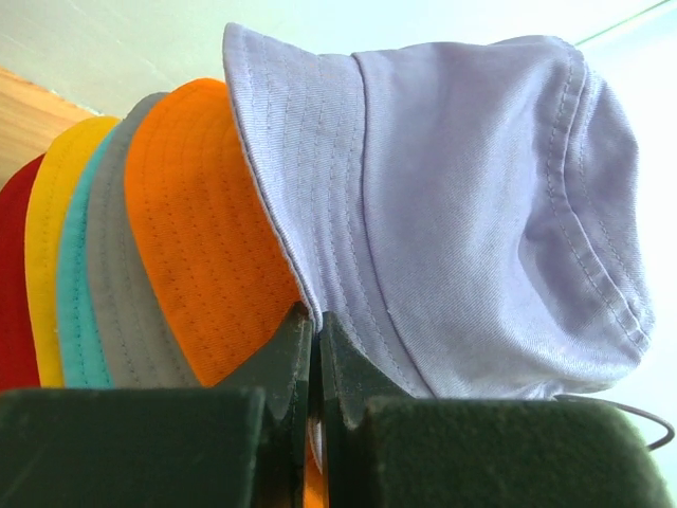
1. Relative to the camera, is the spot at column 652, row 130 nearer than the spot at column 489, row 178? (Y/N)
N
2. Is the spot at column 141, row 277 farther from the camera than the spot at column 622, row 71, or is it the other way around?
The spot at column 622, row 71
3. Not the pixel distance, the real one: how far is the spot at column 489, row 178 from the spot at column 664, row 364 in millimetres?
944 mm
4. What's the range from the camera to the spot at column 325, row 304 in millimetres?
134 mm
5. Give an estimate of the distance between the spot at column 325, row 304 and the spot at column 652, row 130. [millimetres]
1001 mm
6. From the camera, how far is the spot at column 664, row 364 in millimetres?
879 mm
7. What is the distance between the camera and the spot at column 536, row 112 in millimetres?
174 mm
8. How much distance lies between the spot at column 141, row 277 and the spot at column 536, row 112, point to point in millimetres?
151 mm
